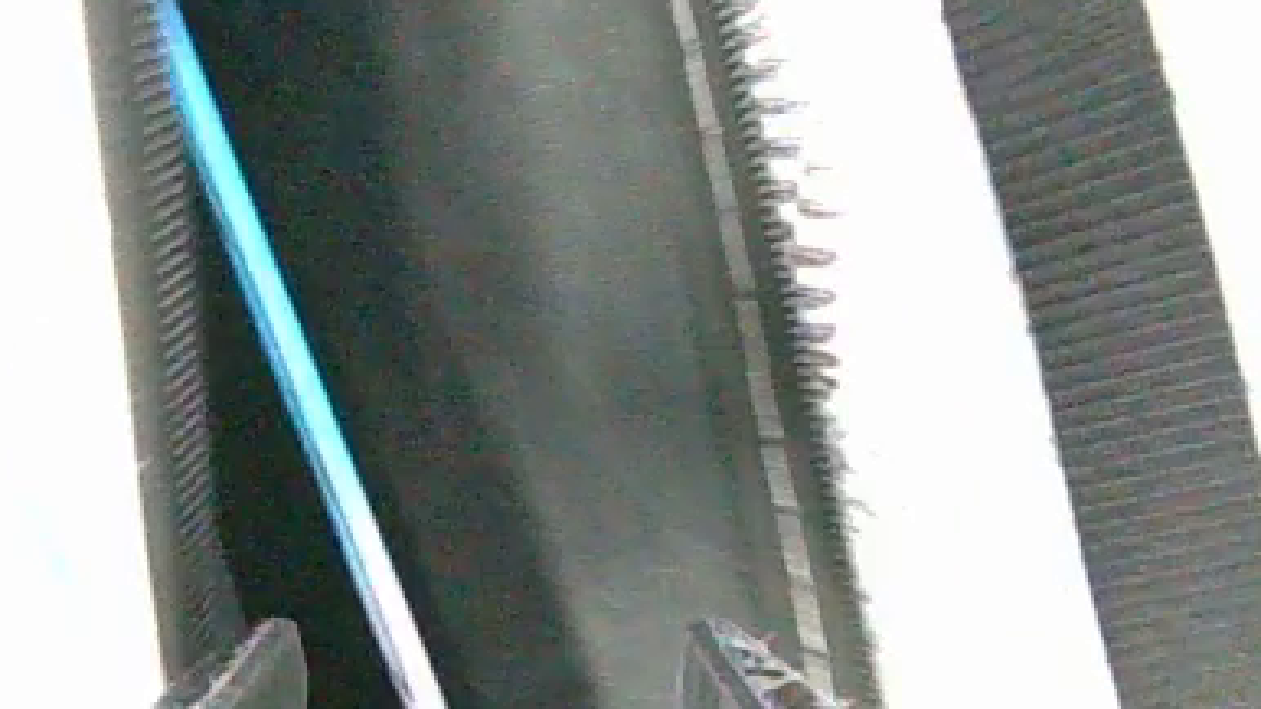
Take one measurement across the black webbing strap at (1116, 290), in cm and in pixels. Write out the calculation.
True span ≈ 1.8 cm
Edges: (1029, 313), (1212, 265)
Span in pixels = √((1212 - 1029)² + (313 - 265)²) = 189 px
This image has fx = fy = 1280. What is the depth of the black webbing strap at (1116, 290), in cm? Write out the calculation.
Depth = focal length · true span / span in pixels = 1280 · 1.8 / 189 = 12.2 cm
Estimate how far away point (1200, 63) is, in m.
0.119
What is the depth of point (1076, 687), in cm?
14.8
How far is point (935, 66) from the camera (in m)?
0.135
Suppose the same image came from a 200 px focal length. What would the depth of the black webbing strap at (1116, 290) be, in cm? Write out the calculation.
Depth = focal length · true span / span in pixels = 200 · 1.8 / 189 = 1.9 cm
